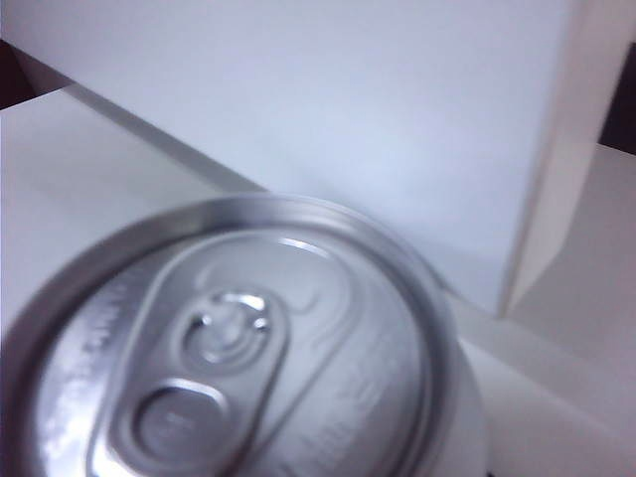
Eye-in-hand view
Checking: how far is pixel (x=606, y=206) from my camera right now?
about 10 inches
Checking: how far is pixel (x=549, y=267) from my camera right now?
about 8 inches
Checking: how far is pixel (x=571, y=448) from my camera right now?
about 6 inches
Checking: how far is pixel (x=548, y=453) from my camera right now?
about 6 inches
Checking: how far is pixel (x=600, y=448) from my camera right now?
about 6 inches
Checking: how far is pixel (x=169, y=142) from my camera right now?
about 13 inches
